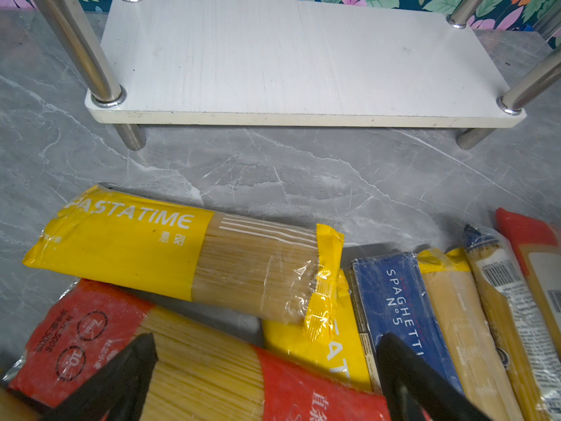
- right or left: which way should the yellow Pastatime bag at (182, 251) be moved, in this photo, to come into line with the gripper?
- Right
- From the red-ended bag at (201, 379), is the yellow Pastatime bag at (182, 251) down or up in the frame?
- Up
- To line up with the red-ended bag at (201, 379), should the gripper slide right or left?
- Left
